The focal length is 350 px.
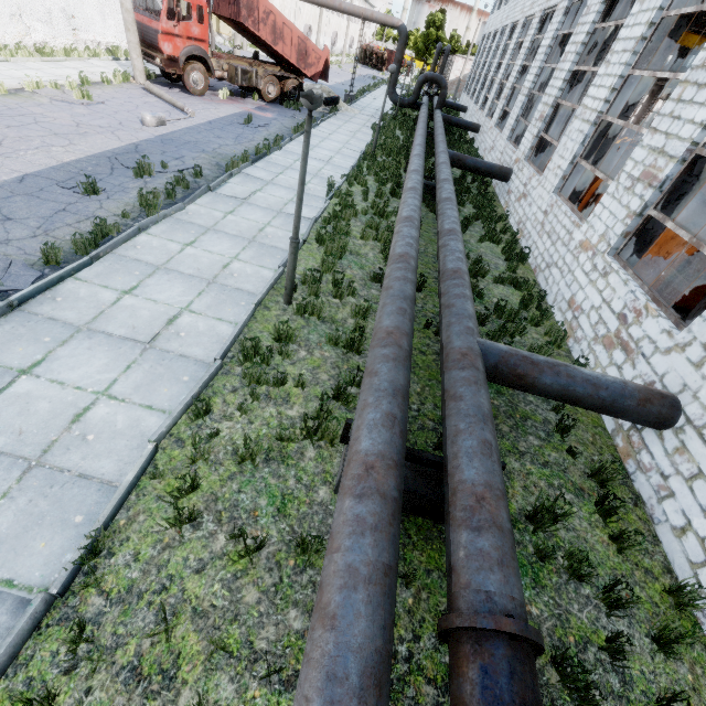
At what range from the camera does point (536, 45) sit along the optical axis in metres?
19.0

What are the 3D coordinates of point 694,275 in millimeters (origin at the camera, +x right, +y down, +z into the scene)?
(8909, -2029, 9211)

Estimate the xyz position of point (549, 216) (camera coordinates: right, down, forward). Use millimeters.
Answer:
(5918, -4095, 10609)

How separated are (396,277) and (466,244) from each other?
250 inches

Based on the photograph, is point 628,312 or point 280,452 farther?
point 628,312

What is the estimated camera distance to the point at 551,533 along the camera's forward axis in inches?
176

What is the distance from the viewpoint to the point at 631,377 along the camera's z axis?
19.6 ft

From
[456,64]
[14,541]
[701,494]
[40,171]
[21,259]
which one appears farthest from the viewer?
[456,64]

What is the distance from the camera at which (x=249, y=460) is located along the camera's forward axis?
14.1ft

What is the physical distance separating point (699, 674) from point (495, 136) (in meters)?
23.0

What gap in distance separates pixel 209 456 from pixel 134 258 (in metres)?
4.82

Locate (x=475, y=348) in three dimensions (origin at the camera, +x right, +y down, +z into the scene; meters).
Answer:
(1.69, -0.07, 4.84)

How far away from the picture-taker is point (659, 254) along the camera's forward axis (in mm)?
9836

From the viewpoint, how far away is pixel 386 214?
10.9 m

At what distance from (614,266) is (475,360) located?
4.85 meters

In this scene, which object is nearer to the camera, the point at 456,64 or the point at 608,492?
the point at 608,492

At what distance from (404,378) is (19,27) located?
25323 millimetres

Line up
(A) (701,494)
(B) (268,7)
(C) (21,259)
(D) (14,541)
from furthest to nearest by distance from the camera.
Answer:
(B) (268,7), (C) (21,259), (A) (701,494), (D) (14,541)

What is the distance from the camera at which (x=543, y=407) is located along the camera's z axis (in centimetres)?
621

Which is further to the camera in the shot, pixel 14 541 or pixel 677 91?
pixel 677 91

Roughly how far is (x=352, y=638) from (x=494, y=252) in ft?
36.6

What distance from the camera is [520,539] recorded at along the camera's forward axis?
170 inches

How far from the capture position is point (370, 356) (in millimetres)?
4480
